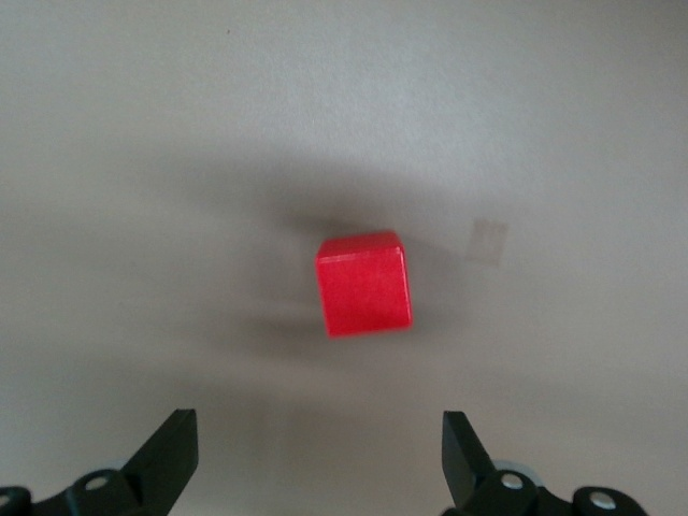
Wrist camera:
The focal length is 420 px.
Prompt: Estimate depth: the surface at <372, 309>. Tell me briefly.
Response: The estimated depth of the surface at <372, 309> from the camera is 23.1 centimeters.

Prompt: Estimate depth: the surface at <12, 359>. Tell me briefly.
Response: The estimated depth of the surface at <12, 359> from the camera is 29.8 centimeters.

Prompt: Estimate depth: the surface at <499, 417>. Tell me briefly.
Response: The estimated depth of the surface at <499, 417> from the camera is 30.2 centimeters.

Prompt: Estimate depth: the surface at <76, 117>. Tell me briefly.
Response: The estimated depth of the surface at <76, 117> from the camera is 25.5 centimeters.

Prompt: Estimate depth: the surface at <471, 104>. Tell me briefly.
Response: The estimated depth of the surface at <471, 104> from the camera is 24.9 centimeters.

Prompt: Estimate depth: the surface at <212, 61>. Tell me briefly.
Response: The estimated depth of the surface at <212, 61> from the camera is 24.6 centimeters.

